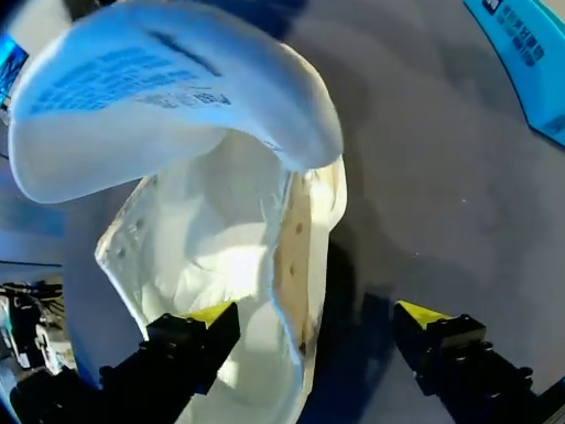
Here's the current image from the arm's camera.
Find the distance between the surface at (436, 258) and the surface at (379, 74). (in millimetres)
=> The distance is about 191 mm.
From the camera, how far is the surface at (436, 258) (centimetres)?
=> Around 15.8 cm.
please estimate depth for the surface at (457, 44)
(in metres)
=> It's 0.195 m away.
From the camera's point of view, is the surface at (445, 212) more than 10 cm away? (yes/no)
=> Yes
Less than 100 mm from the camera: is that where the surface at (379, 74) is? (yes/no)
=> No
